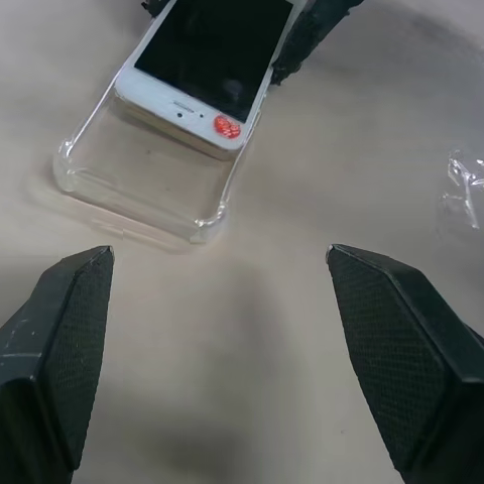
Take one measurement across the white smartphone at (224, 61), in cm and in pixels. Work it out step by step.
Real span: about 5.1 cm
Edge pixels: (148, 31), (269, 80)
Apparent span = sqrt((269 - 148)^2 + (80 - 31)^2) = 131 px
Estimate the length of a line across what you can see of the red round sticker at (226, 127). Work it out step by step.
Real span: about 1.0 cm
Edge pixels: (215, 121), (239, 135)
Apparent span = sqrt((239 - 215)^2 + (135 - 121)^2) = 28 px
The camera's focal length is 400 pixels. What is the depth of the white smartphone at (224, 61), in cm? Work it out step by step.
Distance from the camera = focal length * real span / apparent span = 400 * 5.1 / 131 = 15.6 cm
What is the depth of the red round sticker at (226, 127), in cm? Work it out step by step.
Distance from the camera = focal length * real span / apparent span = 400 * 1.0 / 28 = 14.3 cm
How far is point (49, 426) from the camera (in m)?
0.061
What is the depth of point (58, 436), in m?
0.063
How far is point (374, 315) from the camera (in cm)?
7.7
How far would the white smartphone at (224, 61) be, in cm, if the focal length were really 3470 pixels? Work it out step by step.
Distance from the camera = focal length * real span / apparent span = 3470 * 5.1 / 131 = 135.1 cm
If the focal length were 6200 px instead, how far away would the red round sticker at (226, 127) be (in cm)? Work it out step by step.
Distance from the camera = focal length * real span / apparent span = 6200 * 1.0 / 28 = 221.4 cm
